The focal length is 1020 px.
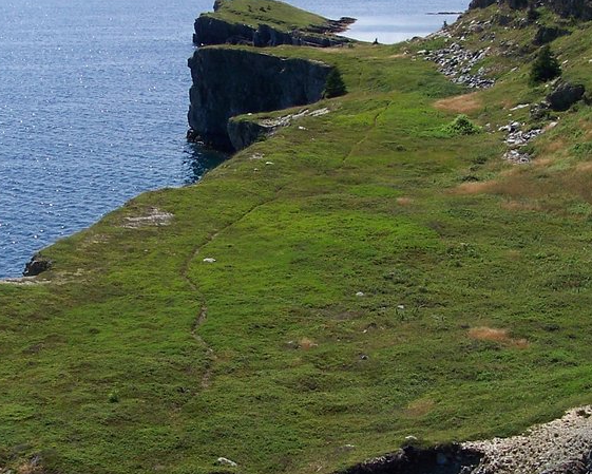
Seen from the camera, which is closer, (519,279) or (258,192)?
(519,279)

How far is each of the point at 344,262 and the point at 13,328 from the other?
19.0 metres

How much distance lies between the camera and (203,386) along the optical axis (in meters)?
43.3

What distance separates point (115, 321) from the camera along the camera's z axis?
50595 mm

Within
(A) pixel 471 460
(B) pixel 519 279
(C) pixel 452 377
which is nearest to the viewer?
(A) pixel 471 460

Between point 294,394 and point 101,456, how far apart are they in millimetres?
8728

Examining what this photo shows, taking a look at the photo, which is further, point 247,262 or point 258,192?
point 258,192

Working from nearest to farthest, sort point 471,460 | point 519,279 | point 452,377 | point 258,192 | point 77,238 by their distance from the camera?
1. point 471,460
2. point 452,377
3. point 519,279
4. point 77,238
5. point 258,192

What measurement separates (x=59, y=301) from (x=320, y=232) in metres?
18.0

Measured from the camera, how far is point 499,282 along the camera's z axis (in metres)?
53.9

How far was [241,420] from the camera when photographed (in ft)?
132

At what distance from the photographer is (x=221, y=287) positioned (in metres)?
54.9

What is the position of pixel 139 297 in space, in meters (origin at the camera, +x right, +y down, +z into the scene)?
(-8.34, 3.22, 53.91)

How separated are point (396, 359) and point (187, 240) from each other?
22.5m

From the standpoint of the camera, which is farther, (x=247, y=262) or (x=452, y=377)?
(x=247, y=262)

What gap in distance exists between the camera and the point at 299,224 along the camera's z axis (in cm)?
6640

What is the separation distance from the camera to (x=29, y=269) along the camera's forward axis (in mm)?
59746

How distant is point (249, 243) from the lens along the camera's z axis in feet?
206

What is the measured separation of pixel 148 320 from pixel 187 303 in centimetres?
279

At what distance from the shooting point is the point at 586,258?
56.5 metres

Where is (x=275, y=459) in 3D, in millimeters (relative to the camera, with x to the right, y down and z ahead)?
(-749, 8212, 37529)

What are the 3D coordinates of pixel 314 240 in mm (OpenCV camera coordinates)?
(1152, 196, 62545)

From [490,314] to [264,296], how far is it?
38.6 feet
